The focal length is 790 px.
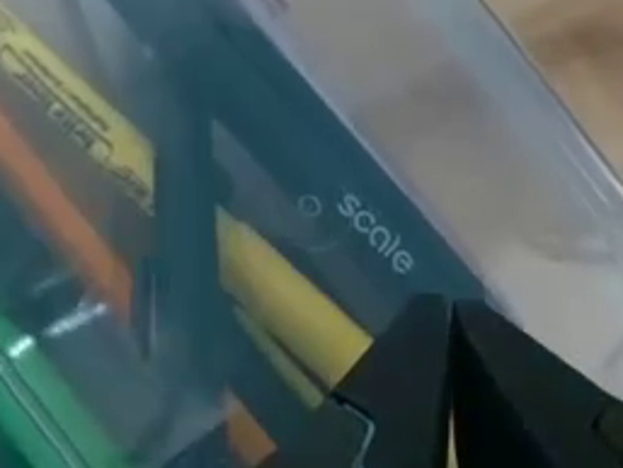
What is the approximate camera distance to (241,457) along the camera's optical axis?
0.504 ft

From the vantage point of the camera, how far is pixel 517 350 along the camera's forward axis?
86 mm

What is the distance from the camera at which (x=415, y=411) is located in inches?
2.84

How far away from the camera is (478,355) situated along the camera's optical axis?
0.280 ft

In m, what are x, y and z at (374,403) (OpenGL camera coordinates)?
(0.006, -0.016, -0.074)

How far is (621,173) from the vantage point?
9.01 inches

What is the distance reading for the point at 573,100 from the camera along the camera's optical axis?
230 mm

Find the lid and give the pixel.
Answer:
[393, 115]

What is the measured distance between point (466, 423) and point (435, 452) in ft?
0.078

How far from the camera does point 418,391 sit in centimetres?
7.6

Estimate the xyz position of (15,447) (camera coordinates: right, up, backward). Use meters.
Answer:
(-0.050, -0.036, -0.140)

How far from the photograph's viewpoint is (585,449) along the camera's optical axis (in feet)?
0.210
